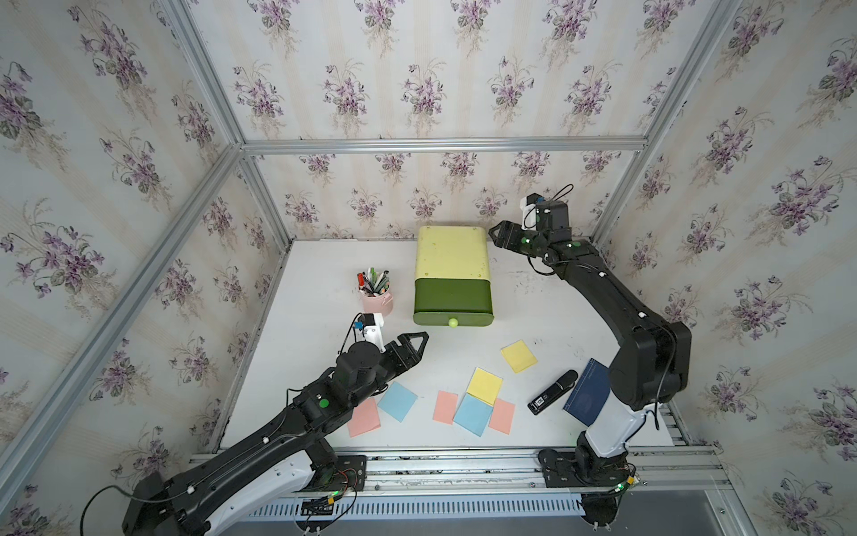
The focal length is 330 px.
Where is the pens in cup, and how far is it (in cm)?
(370, 282), 98.4 cm
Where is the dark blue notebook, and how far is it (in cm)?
(588, 396), 85.5 cm
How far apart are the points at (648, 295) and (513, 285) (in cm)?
41.6
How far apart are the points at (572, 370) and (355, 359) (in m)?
0.59
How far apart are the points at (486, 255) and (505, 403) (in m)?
0.40
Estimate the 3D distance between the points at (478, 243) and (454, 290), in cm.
15.4
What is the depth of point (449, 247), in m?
0.90
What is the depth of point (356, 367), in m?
0.54
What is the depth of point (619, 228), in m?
1.18
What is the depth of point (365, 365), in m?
0.55
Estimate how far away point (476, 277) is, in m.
0.84
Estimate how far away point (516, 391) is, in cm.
87.3
